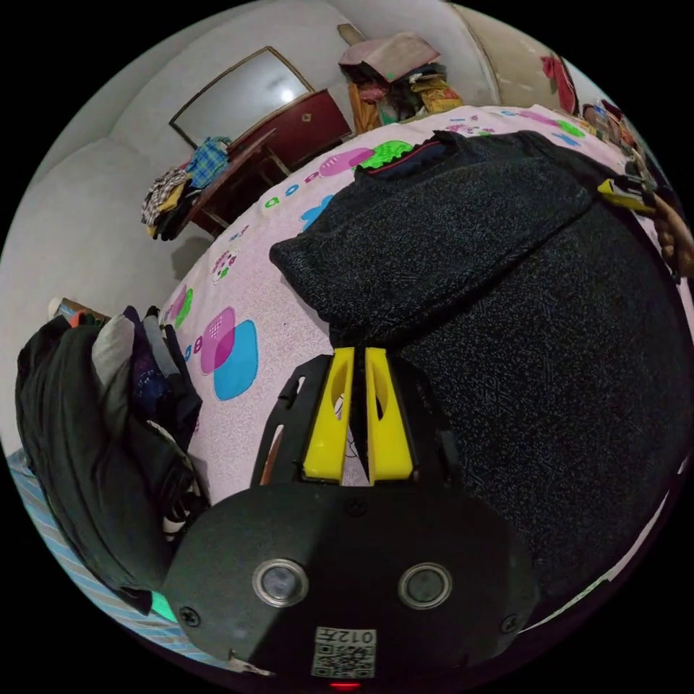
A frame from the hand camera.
What's the z-distance of the spot at (322, 186) from the camera?
A: 0.195 m
B: 0.388 m
Answer:
B
So how far away from us is the spot at (410, 260) in this picture?
A: 0.418 m
B: 0.218 m
Answer:
B
Estimate the camera's range to the spot at (196, 482).
A: 0.286 m
B: 0.578 m
C: 0.142 m
Answer:
A
